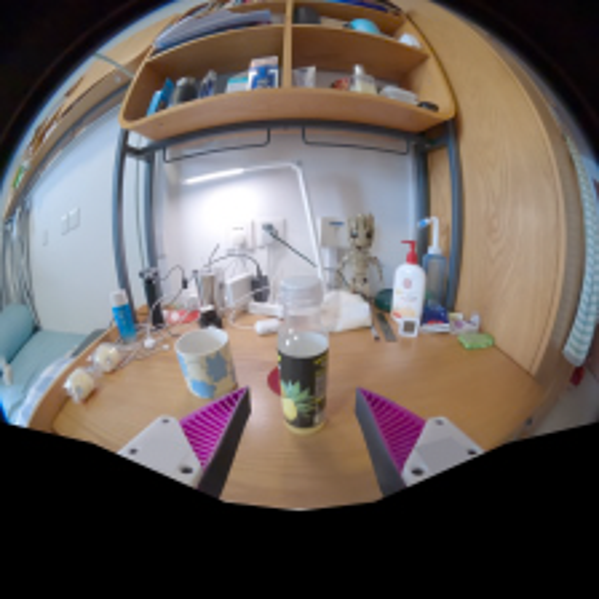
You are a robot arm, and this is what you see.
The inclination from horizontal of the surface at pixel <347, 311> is 68 deg.
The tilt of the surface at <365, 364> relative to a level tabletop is 0 deg.
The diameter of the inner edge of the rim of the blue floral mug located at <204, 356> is 0.077 m.
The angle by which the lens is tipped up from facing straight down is 70 deg.
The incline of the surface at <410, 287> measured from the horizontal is 89 deg.
